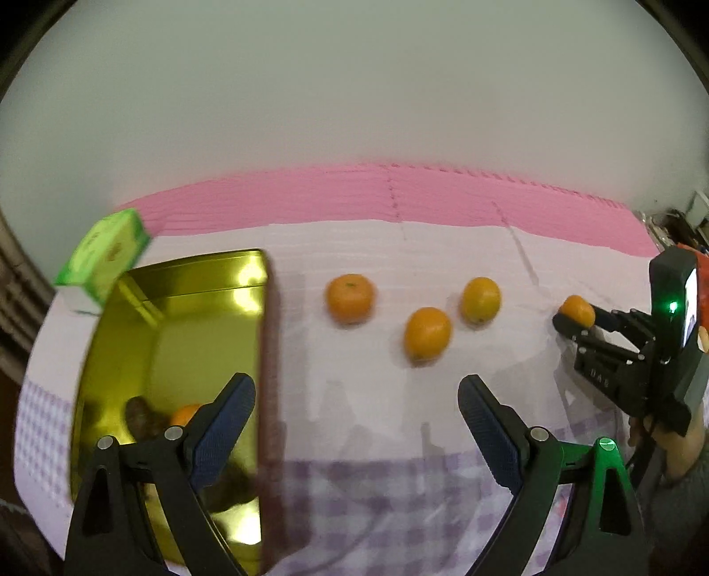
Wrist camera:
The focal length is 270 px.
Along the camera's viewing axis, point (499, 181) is 37 centimeters out.
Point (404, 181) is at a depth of 35 centimeters.
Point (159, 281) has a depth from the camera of 22 centimeters.
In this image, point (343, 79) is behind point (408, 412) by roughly 10 centimeters.
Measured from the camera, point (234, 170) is 37 centimeters away.
